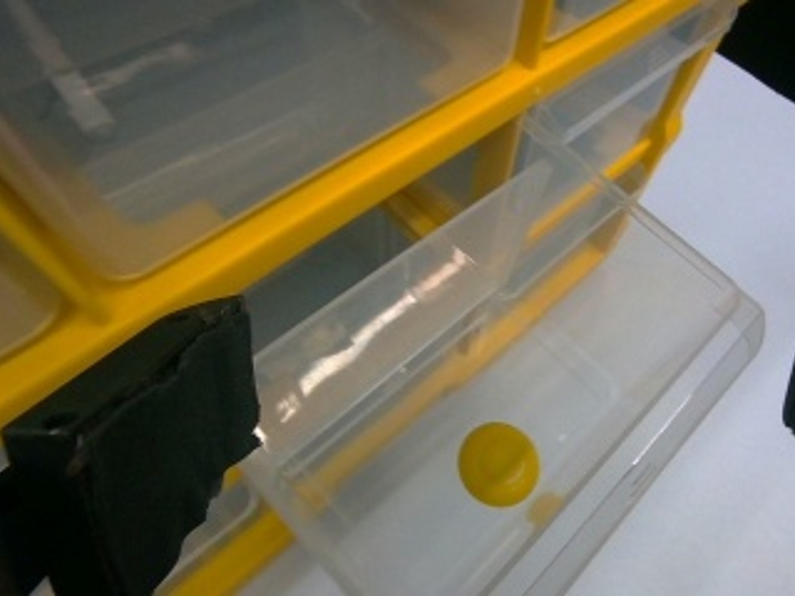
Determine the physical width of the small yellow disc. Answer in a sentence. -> I'd put it at 27 mm.
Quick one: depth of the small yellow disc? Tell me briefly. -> About 186 mm from the camera.
